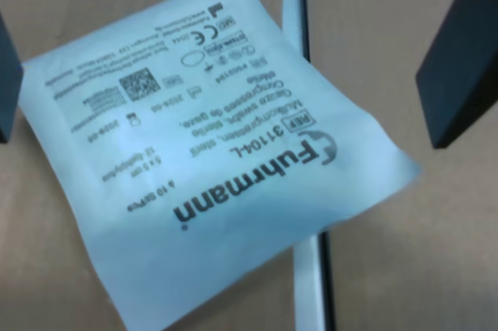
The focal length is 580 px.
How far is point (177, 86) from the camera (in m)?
0.15
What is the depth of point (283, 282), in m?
0.15
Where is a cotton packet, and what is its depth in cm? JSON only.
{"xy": [206, 155], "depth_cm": 13.5}
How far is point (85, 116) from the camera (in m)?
0.14
